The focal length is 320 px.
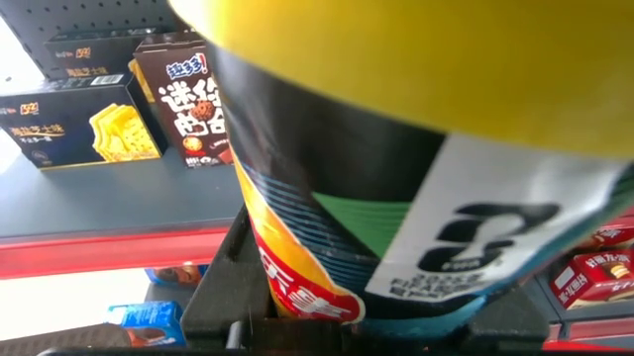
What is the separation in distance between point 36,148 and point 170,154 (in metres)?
0.15

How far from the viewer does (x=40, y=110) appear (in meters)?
0.35

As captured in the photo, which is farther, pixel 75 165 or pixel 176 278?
pixel 176 278

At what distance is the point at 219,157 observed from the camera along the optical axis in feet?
1.28

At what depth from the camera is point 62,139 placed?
384 millimetres

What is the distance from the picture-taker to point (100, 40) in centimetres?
43.5

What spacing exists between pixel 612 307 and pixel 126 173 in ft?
2.99

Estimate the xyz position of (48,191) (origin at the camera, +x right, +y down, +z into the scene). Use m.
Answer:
(-0.318, 0.008, 0.383)

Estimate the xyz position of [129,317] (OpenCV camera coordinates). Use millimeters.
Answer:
(-336, 241, 582)

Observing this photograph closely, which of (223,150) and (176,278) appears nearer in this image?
(223,150)

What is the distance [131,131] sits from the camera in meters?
0.38

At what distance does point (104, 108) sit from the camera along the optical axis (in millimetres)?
358

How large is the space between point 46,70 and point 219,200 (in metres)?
0.38

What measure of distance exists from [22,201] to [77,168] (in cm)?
6.6

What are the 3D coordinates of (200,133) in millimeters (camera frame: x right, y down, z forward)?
(-128, -58, 362)

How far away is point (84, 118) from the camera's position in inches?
14.41

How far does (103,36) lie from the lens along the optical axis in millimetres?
441

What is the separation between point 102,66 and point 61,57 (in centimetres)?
5.2

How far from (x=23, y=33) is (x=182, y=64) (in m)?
0.34

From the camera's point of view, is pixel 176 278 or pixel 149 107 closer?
pixel 149 107

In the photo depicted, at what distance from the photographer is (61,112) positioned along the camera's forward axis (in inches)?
14.14
